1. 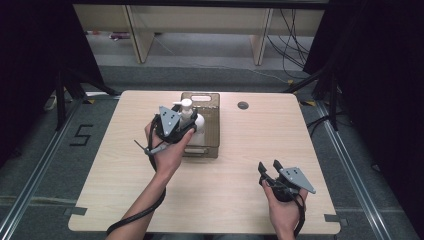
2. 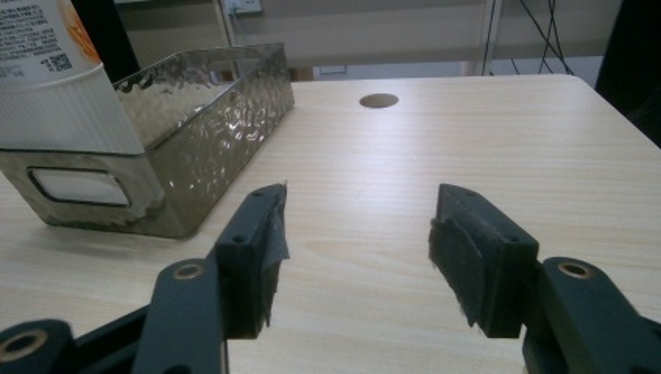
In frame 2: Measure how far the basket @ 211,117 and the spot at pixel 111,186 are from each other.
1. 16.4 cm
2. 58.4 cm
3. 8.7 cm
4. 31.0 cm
3
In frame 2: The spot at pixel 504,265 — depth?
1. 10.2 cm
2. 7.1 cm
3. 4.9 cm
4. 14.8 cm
2
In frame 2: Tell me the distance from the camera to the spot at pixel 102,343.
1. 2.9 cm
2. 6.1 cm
2
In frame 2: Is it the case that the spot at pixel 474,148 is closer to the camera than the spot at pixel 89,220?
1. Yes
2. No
2
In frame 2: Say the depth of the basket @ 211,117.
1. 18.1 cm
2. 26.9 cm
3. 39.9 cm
2
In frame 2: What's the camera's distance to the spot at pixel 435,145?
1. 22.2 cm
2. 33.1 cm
2
